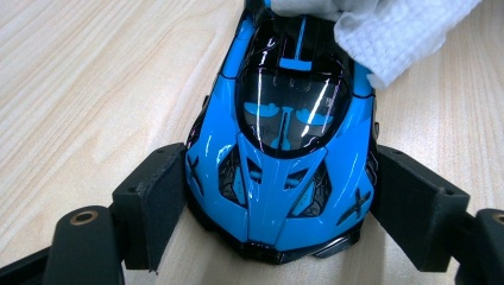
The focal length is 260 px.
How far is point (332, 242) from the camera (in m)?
0.084
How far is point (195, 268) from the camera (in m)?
0.095
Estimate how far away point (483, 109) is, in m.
0.119
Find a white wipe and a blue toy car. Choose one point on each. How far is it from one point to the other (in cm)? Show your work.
White wipe: at (391, 32), depth ≈ 9.3 cm
Blue toy car: at (282, 164), depth ≈ 8.8 cm
Difference across the image ≈ 6.2 cm
Depth difference = 9.3 - 8.8 = 0.5 cm
Total distance = √(difference across the image² + depth difference²) = √(6.2² + 0.5²) = 6.2 cm
